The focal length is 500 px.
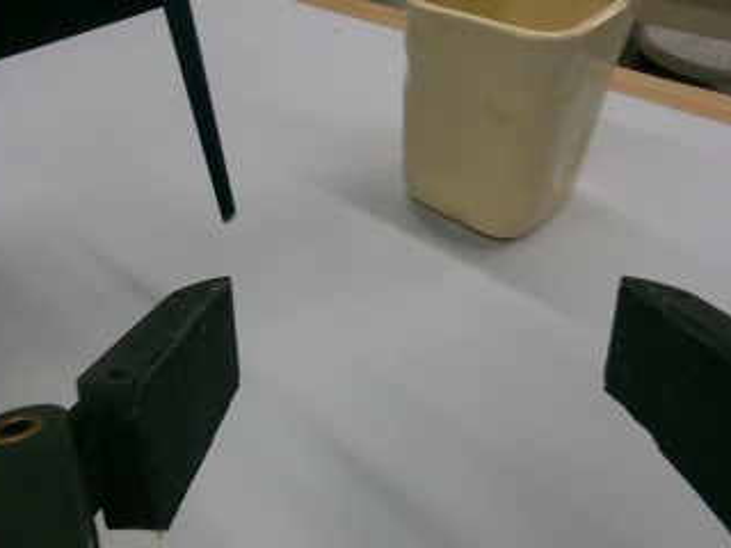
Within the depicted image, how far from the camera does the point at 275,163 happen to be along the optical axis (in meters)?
0.323

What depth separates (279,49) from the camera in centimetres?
45.2

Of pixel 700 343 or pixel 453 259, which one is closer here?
pixel 700 343

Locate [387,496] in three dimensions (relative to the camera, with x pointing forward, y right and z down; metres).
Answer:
(0.174, 0.008, 0.078)

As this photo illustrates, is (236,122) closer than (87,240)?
No

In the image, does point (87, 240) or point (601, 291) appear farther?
point (87, 240)

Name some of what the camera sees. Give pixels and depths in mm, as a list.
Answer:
- cup (508, 108): 203 mm

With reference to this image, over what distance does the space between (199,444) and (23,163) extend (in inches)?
13.32

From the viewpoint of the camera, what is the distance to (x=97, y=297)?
247 mm

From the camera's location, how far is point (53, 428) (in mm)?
62

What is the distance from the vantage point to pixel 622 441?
183 millimetres

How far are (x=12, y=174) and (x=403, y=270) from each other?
0.875 feet

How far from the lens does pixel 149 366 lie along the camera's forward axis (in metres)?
0.068

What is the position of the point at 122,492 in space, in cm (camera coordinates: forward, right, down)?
(6.7, -3.3, 2.9)

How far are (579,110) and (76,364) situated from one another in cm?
24.8

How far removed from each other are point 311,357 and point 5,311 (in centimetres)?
15.4

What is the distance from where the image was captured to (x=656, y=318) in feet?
0.269

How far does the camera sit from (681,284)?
0.774 feet
